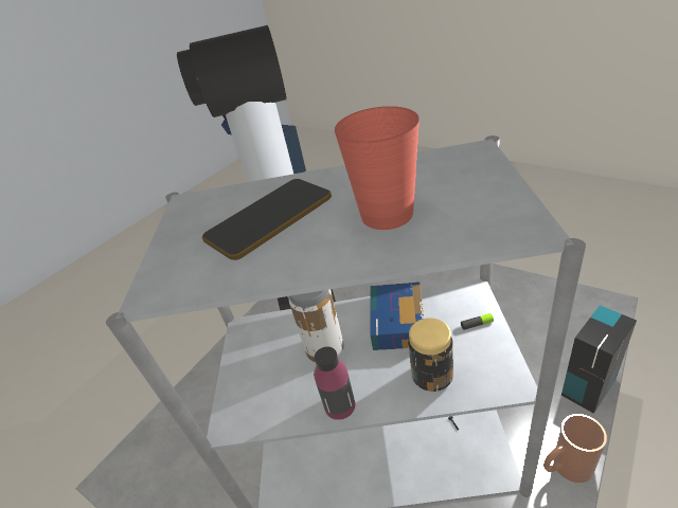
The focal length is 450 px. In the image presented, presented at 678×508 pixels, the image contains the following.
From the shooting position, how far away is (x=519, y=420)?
0.875 meters

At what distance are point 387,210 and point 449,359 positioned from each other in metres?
0.243

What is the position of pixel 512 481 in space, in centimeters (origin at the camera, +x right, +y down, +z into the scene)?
(30.2, 39.6, 78.6)

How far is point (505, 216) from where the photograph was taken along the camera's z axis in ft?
1.628

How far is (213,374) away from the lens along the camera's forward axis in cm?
109.2

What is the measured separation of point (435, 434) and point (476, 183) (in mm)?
540

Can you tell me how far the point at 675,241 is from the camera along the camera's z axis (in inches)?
87.86

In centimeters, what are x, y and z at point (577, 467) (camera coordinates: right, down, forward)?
(39.4, 35.2, 74.4)

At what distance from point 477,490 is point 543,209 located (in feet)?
1.783

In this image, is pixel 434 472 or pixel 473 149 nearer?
pixel 473 149

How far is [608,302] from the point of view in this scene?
106.3cm

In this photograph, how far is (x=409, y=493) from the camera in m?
0.798

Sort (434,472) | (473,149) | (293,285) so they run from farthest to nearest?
1. (434,472)
2. (473,149)
3. (293,285)

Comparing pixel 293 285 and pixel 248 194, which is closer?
pixel 293 285

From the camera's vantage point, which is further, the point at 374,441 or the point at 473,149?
the point at 374,441

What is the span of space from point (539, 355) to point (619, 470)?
0.837m

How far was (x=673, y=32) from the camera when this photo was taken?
2.170 meters

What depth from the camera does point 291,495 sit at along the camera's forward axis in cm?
82.9

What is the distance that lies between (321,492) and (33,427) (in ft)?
5.906

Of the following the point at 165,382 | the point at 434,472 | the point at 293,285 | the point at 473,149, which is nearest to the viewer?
the point at 293,285

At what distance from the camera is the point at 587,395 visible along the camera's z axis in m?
0.847

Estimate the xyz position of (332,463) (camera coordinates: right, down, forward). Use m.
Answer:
(-0.013, 0.401, 0.864)

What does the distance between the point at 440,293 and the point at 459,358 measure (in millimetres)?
142
